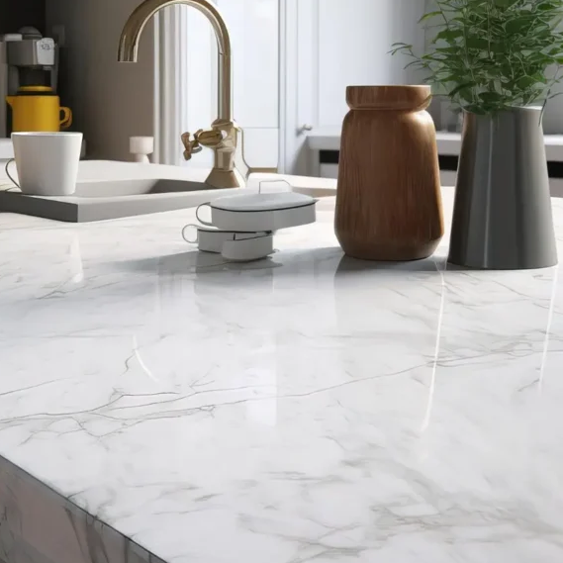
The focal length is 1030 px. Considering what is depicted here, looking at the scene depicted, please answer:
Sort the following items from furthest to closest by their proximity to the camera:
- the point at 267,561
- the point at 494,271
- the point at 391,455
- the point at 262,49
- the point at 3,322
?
the point at 262,49, the point at 494,271, the point at 3,322, the point at 391,455, the point at 267,561

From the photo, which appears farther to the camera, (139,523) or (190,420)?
(190,420)

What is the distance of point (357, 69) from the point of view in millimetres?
3522

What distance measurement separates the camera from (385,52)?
3.62 metres

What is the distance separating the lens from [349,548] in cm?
33

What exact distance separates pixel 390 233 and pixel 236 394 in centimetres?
41

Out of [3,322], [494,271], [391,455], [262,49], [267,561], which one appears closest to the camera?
[267,561]

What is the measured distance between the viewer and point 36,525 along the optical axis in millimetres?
383

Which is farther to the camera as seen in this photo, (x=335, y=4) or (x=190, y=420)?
(x=335, y=4)

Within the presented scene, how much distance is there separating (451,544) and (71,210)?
35.6 inches

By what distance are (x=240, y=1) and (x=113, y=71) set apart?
46cm

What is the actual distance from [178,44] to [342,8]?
0.71 m

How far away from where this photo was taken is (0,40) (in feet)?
10.9

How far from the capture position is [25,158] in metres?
1.27

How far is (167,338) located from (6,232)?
53 centimetres

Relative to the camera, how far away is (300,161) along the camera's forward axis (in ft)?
11.2

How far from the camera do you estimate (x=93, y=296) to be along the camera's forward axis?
2.38 ft

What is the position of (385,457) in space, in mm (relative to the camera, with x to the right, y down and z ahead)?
(41, 69, 408)

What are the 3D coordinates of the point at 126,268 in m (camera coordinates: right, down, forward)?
(-0.13, -0.01, 0.85)

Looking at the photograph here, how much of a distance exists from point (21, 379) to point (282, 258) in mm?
415

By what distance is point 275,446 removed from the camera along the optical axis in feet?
1.38

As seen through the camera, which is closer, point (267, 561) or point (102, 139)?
point (267, 561)

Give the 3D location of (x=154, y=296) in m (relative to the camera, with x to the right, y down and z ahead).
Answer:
(-0.09, 0.01, 0.73)
